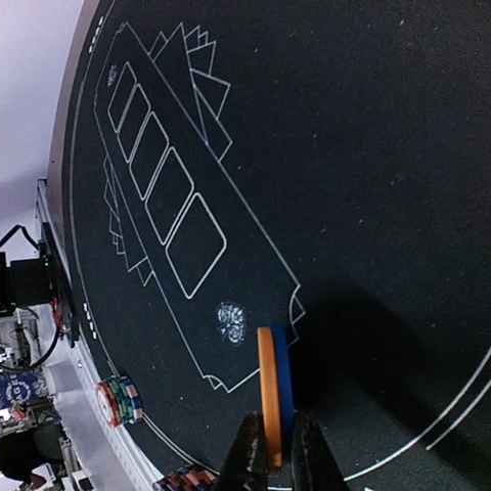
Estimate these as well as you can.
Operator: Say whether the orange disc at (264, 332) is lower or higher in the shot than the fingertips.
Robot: higher
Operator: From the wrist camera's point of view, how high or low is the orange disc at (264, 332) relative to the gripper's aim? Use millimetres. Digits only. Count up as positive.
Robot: +23
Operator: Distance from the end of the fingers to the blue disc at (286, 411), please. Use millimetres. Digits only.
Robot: 14
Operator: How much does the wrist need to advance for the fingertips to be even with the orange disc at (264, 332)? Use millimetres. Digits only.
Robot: 18
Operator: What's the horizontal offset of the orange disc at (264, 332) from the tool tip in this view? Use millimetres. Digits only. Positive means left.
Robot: +5
